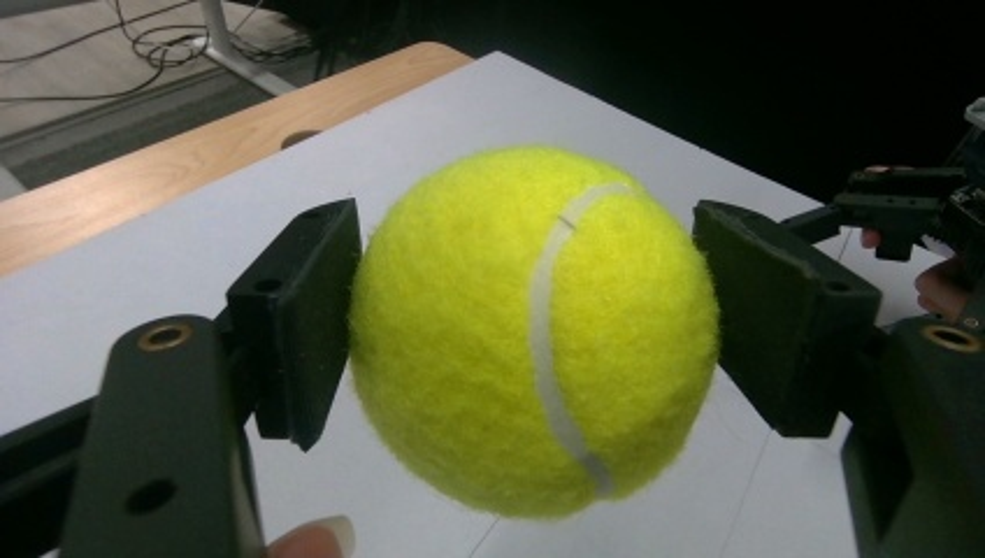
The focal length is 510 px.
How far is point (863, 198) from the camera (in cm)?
30.9
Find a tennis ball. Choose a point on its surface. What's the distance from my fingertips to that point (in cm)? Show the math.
Where the fingertips would meet: at (514, 257), depth ≈ 10.8 cm
Tennis ball: at (535, 315), depth ≈ 6.0 cm
Forward = object depth - fingertip depth = 6.0 - 10.8 = -4.8 cm
Right of the fingertips ≈ 0.0 cm
Down from the fingertips ≈ 0.9 cm
Total distance = sqrt(forward^2 + right^2 + down^2) = sqrt((-4.8)^2 + 0.0^2 + 0.9^2) = 4.9 cm
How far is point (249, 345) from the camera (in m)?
0.075
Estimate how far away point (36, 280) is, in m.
0.292
